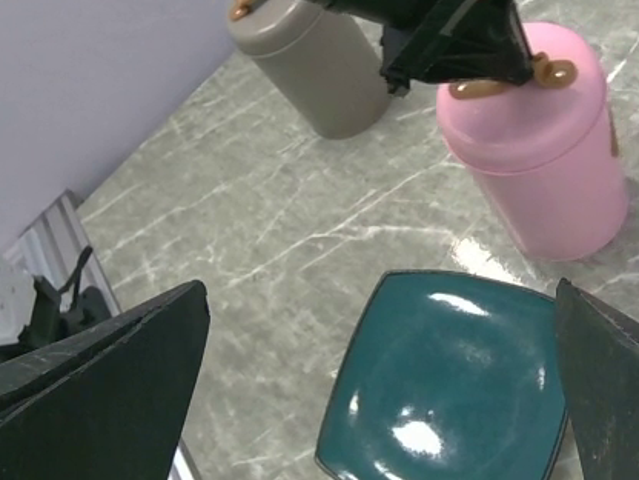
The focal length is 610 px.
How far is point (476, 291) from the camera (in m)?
0.481
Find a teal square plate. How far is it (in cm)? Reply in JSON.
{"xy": [443, 425], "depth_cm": 44.8}
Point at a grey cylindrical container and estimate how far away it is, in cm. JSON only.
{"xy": [314, 51], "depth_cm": 55.8}
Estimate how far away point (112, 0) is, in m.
0.734
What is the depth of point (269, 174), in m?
0.678
